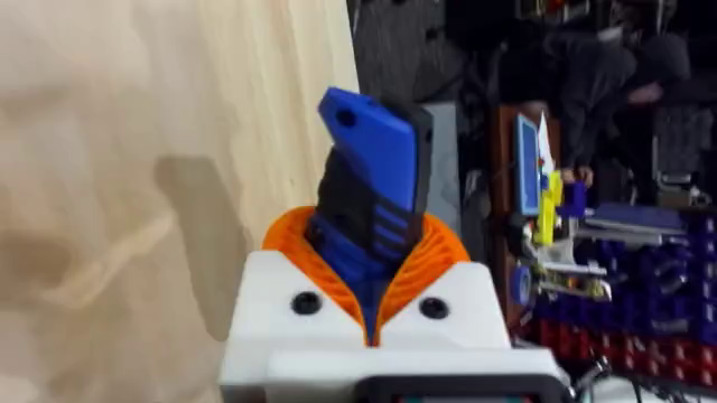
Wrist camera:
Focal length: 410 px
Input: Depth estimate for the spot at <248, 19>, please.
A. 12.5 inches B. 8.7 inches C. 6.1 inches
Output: A
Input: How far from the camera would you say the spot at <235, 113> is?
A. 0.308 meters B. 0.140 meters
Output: A
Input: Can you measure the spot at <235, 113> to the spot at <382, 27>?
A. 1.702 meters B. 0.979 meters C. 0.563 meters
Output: A
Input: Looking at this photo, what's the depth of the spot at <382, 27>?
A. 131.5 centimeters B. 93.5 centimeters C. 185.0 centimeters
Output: C
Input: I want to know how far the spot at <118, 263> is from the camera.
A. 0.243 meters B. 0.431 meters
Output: A
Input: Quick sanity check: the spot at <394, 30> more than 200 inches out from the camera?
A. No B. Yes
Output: A
